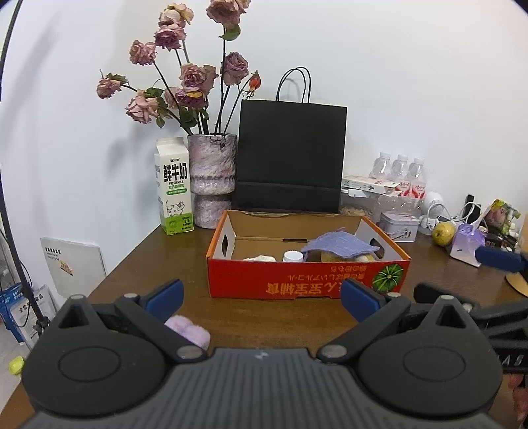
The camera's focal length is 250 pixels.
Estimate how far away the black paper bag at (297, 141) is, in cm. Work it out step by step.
Physical span ≈ 25.3 cm
Edges: (238, 136), (344, 145)
Apparent span = √((344 − 238)² + (145 − 136)²) = 106 px
Distance from the camera = focal length × physical span ÷ apparent span = 250 × 25.3 ÷ 106 = 59.7 cm
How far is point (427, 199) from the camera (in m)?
0.648
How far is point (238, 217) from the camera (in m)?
0.565
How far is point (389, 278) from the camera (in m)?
0.365
